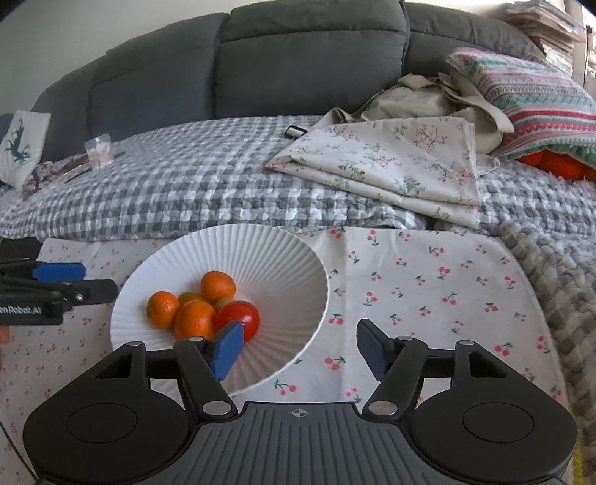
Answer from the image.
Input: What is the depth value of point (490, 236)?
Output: Its depth is about 31.1 cm.
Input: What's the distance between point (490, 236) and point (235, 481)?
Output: About 38.6 cm, straight-line.
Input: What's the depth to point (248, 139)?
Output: Approximately 56.1 cm.
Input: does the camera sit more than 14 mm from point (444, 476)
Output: yes
